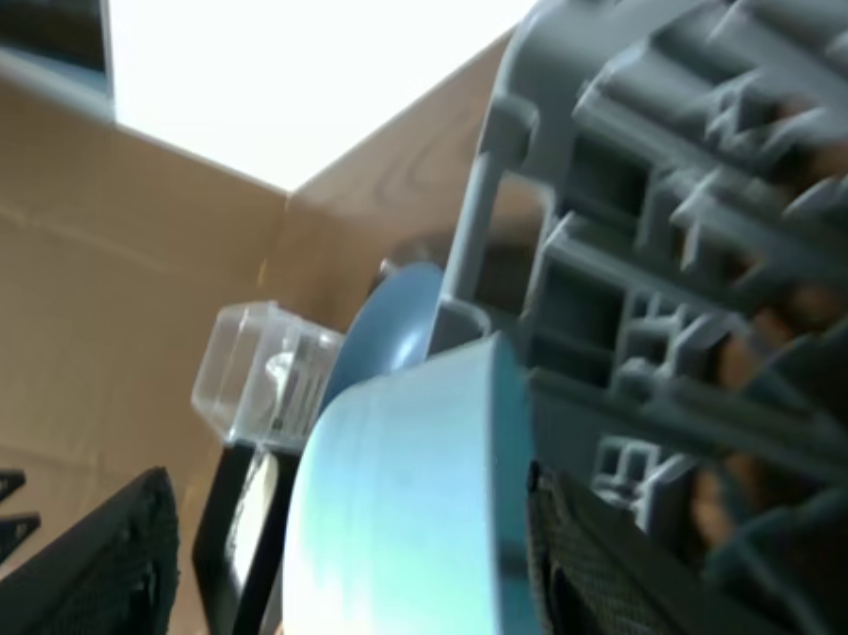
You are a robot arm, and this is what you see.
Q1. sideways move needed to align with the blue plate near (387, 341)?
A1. Probably 3.6 centimetres right.

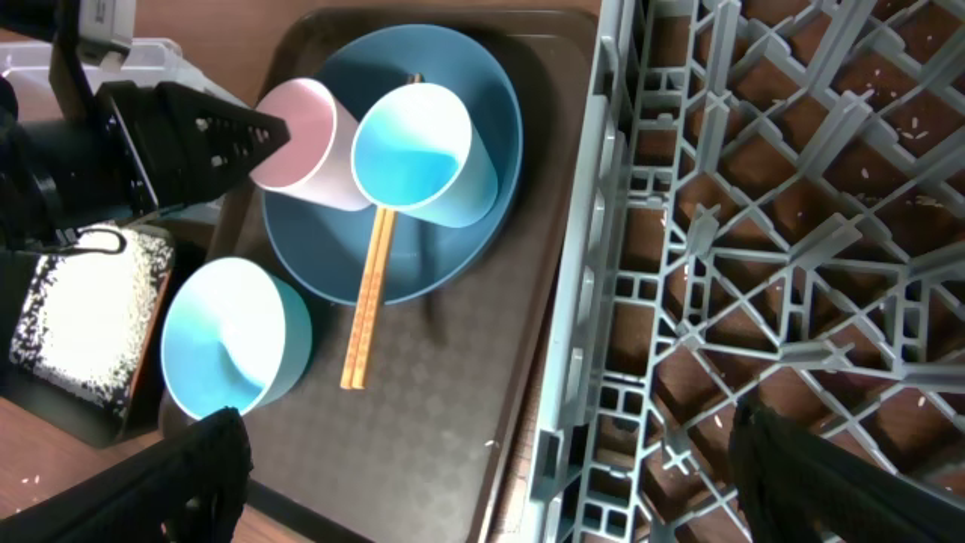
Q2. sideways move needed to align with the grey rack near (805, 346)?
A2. Probably 16.3 centimetres right.

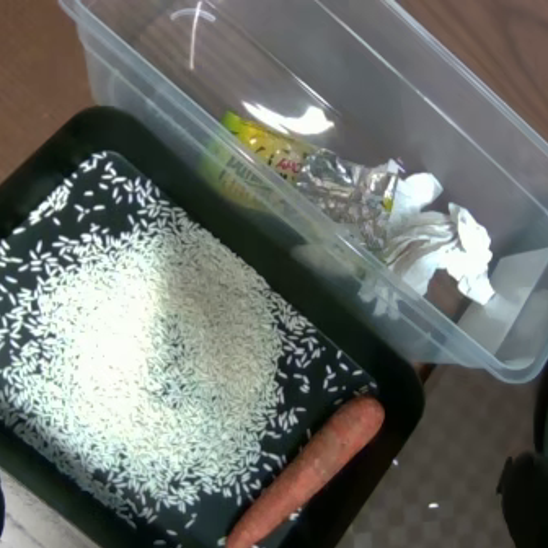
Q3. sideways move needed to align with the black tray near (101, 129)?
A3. Probably 8.9 centimetres left.

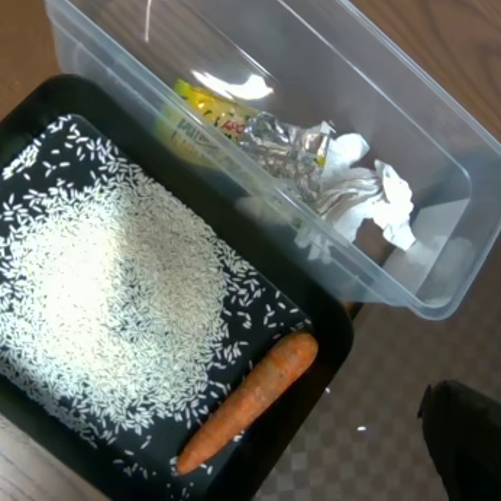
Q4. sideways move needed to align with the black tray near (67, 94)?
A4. Probably 8.9 centimetres left.

